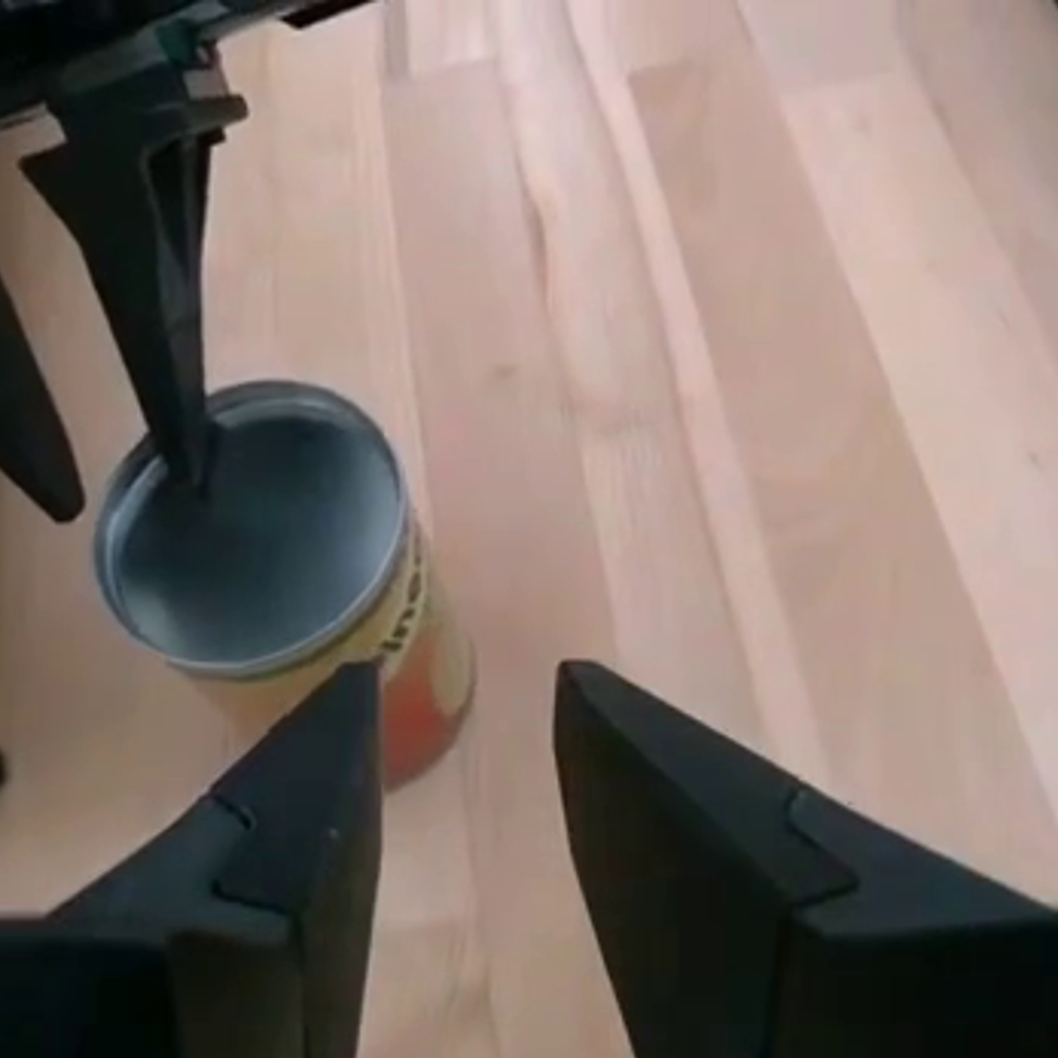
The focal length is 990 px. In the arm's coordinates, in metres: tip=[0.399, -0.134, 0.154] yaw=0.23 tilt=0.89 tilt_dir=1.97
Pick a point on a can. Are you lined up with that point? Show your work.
Can: pixel (272, 583)
Spot straight below the gripper: (558, 925)
Gap right in the picture ≈ -0.047 m
Gap up in the picture ≈ 0.051 m
Picture right, in the arm's axes = (cos(yaw), sin(yaw)) = (cos(0.23), sin(0.23)) = (0.974, 0.228)
Picture up, in the arm's axes = (-sin(yaw), cos(yaw)) = (-0.228, 0.974)
Move = gap right * picture right + gap up * picture up = -0.047 * (0.974, 0.228) + 0.051 * (-0.228, 0.974) = (-0.057, 0.039) m
Goal = tip + move = (0.399, -0.134) + (-0.057, 0.039) = (0.342, -0.095) m
Length of the move = sqrt((-0.057)^2 + 0.039^2) = 0.069 m
Lined up (within 0.02 m)? 0.069 >= 0.02, so no
